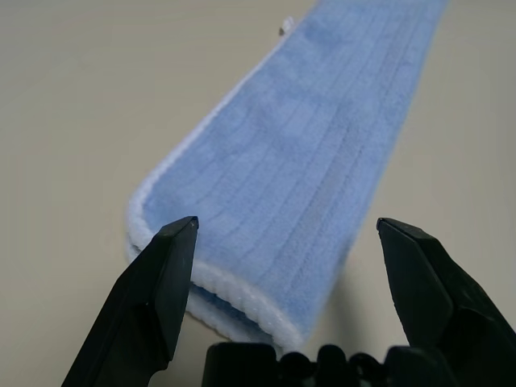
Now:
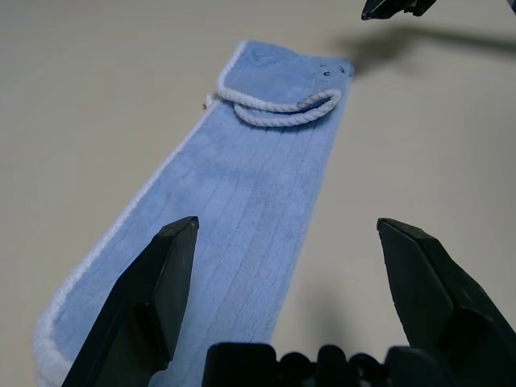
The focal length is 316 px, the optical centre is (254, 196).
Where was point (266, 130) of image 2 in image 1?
[350, 58]
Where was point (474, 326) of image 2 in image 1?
on the gripper
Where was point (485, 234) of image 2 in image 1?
out of view
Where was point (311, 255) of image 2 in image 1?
[387, 186]
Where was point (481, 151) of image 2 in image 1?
out of view
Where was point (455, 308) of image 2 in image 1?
on the gripper
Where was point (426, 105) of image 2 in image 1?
out of view
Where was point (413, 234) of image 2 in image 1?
on the gripper
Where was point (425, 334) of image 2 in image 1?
on the gripper
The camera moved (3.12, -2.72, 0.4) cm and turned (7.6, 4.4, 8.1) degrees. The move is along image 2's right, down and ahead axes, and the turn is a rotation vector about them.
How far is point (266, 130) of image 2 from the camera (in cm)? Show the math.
Same point in image 1: (350, 58)
Lens distortion: small
Corrected for the turn = (350, 58) rotated by (-7.6, -4.4, -8.1) degrees = (304, 98)
Disparity in x = 304 - 266 = 38 px
Pixels from centre = 304 - 254 = 50 px
Depth = (focal length * move right - pixels from centre * move ahead) / disparity = (316 * 3.12 - 50 * 0.4) / 38 = (985.92 - 20) / 38 = 965.92 / 38 = 25.4 cm
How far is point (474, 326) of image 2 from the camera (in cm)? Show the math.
Same point in image 1: it moves with the camera, so can't triangulate
Estimated depth ≈ 6.6 cm
